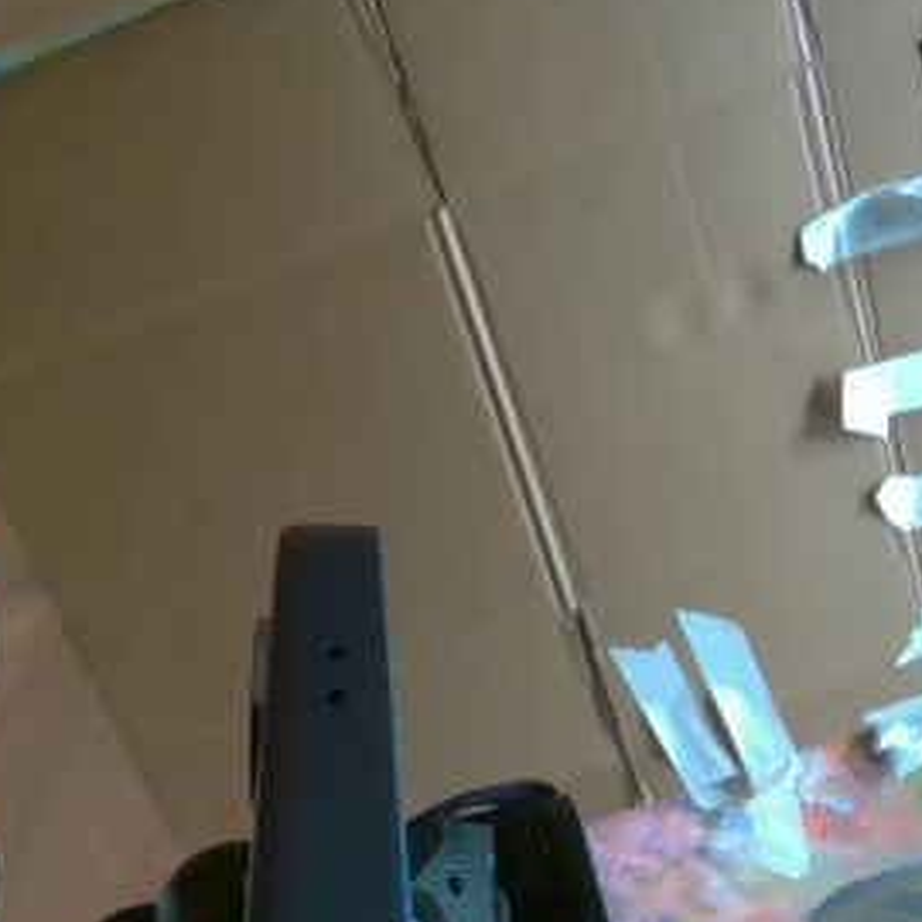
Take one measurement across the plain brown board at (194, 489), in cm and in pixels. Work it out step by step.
True span ~ 41.8 cm
Edges: (32, 558), (472, 371)
Apparent span = sqrt((472 - 32)**2 + (558 - 371)**2) = 478 px
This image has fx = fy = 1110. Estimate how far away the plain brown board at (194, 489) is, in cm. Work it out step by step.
Depth = focal length * true span / apparent span = 1110 * 41.8 / 478 = 97.1 cm
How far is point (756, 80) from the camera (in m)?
0.847
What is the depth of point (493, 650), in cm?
102.1
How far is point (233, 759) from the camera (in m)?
1.060
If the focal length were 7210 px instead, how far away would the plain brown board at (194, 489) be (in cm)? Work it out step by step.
Depth = focal length * true span / apparent span = 7210 * 41.8 / 478 = 630.5 cm
